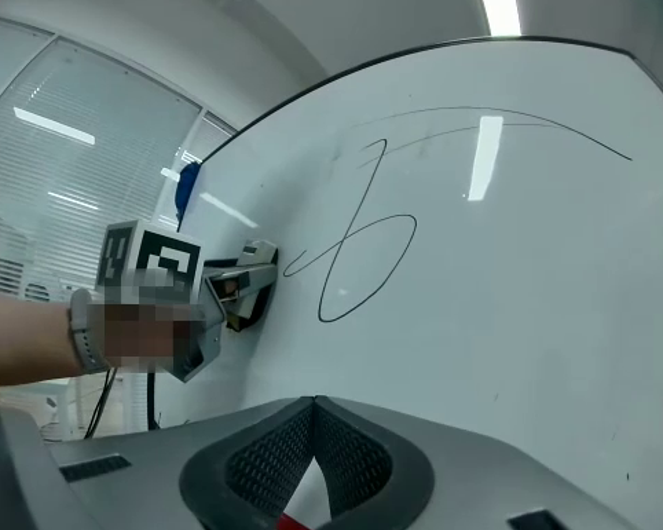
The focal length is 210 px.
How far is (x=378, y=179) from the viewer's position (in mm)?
249

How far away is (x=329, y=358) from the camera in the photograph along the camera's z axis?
0.21 metres

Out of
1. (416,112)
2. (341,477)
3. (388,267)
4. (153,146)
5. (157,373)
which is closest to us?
(341,477)

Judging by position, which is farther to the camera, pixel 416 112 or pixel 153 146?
pixel 153 146

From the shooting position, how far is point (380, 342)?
192mm

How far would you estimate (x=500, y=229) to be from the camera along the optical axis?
0.17m

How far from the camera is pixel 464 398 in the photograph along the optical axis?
140 millimetres

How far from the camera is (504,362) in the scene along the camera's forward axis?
0.440 feet

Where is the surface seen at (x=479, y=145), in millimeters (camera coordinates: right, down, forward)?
(167, -139, 196)

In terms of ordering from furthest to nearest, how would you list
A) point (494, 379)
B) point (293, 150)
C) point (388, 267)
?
point (293, 150)
point (388, 267)
point (494, 379)

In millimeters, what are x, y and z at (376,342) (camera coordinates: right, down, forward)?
(45, 76, 194)

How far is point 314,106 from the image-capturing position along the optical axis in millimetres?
376

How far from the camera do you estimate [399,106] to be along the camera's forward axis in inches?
10.56

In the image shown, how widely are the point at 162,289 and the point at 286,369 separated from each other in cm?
17.0

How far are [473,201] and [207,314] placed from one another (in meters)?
0.29

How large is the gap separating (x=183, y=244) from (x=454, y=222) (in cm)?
24.9

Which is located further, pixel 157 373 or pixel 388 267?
pixel 157 373

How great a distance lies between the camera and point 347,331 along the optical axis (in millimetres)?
213

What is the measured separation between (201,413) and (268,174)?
0.48 meters

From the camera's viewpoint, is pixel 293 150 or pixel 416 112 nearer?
pixel 416 112

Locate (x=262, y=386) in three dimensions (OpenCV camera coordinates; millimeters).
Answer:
(-95, 165, 246)

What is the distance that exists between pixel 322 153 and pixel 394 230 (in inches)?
7.37

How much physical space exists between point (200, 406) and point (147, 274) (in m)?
0.34
